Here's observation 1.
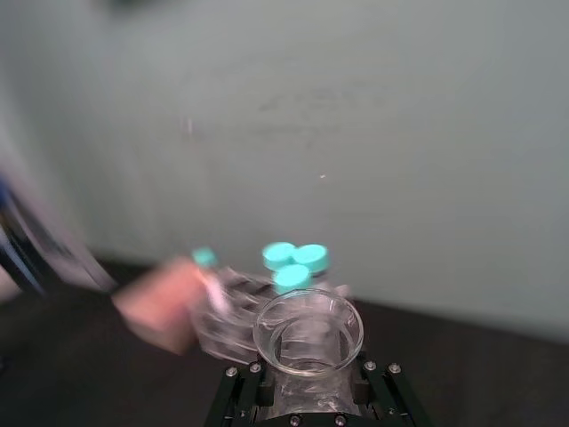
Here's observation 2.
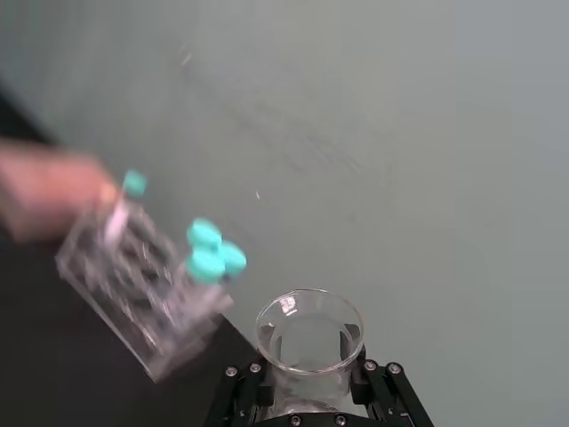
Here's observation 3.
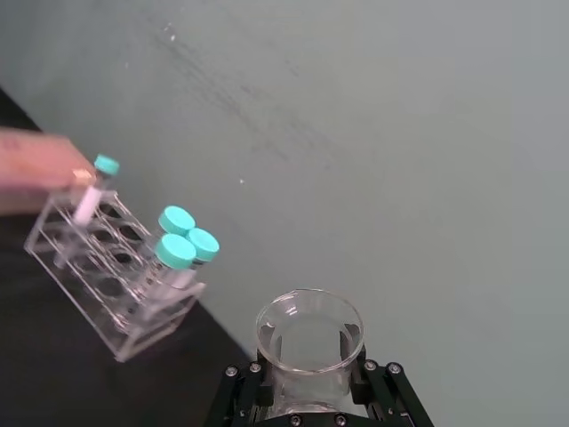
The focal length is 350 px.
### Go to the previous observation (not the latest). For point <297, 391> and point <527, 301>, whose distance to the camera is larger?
Farther: point <527, 301>

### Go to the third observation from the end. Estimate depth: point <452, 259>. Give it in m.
Looks like 0.657 metres.

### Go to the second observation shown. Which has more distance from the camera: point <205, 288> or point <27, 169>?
Point <27, 169>.

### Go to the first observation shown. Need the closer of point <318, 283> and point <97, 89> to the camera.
Point <318, 283> is closer to the camera.

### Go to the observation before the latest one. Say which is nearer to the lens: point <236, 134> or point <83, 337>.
Point <83, 337>, I think.

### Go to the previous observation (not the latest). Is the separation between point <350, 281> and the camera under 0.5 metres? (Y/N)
N

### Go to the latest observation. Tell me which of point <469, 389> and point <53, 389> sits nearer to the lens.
Should be point <53, 389>.

